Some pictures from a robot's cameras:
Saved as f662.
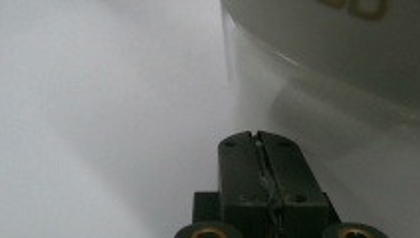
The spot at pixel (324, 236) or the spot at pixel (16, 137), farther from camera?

The spot at pixel (16, 137)

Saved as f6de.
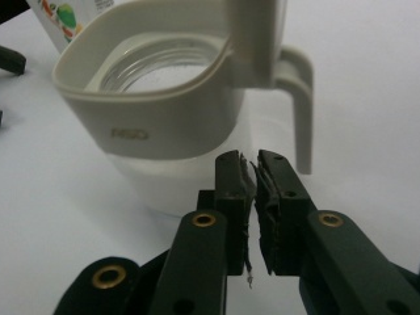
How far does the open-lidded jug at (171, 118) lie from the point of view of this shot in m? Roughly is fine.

0.11m

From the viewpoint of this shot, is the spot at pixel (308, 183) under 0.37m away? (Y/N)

Y

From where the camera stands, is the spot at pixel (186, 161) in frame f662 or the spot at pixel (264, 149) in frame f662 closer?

The spot at pixel (264, 149) in frame f662

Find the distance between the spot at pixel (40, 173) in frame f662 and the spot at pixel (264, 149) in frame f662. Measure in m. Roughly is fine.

0.09m

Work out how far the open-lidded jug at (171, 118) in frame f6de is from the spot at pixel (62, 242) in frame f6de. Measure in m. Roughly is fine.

0.14m

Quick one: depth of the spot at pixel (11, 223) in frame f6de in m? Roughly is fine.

0.21m

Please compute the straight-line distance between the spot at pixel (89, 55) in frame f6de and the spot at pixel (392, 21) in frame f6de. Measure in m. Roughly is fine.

0.28m

